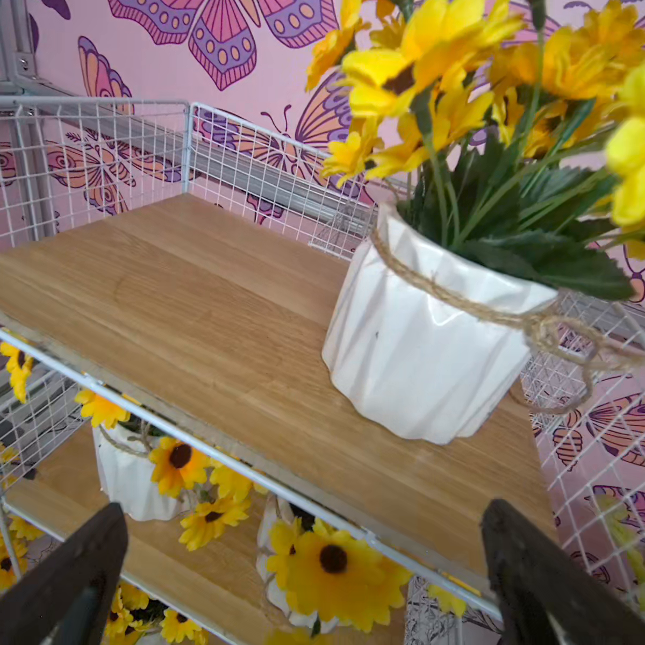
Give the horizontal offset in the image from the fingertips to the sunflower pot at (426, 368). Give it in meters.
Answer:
Relative to the jaws, the side-to-side position of the sunflower pot at (426, 368) is 0.047 meters to the right.
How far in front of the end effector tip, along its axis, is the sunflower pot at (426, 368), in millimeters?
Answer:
Measured along the approach axis, the fingertips are short of the sunflower pot at (426, 368) by 58 millimeters.
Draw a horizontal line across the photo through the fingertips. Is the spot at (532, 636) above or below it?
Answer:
The spot at (532, 636) appears below the fingertips in the photo.
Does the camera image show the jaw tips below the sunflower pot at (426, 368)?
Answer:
Yes.
